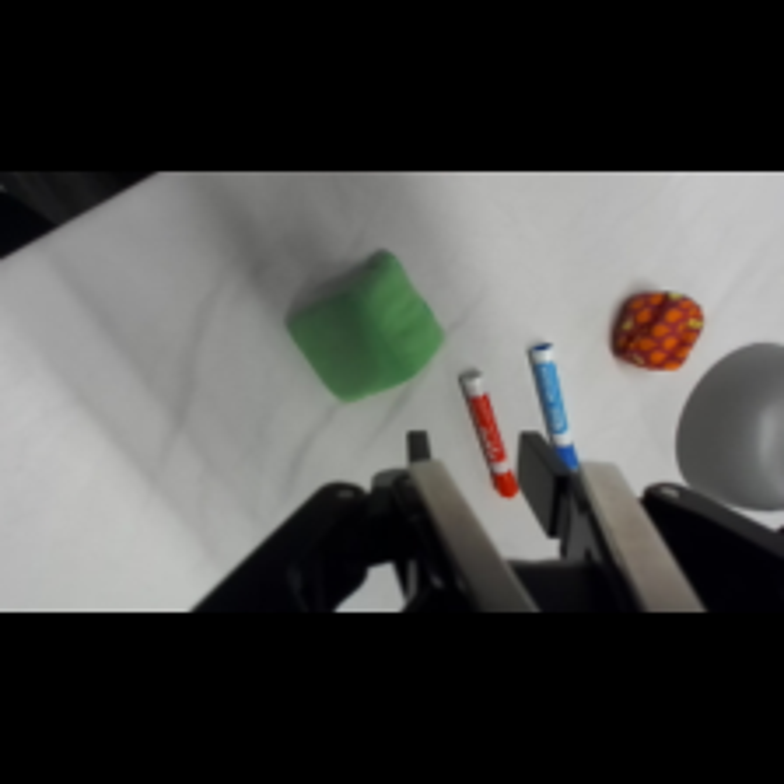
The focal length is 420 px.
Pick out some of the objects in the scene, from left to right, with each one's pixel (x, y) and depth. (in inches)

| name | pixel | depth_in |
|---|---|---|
| green cube | [376, 334] | 11.6 |
| red marker | [477, 397] | 13.9 |
| blue marker | [544, 362] | 14.1 |
| orange patterned bean bag | [656, 330] | 13.5 |
| gray bowl | [733, 425] | 15.6 |

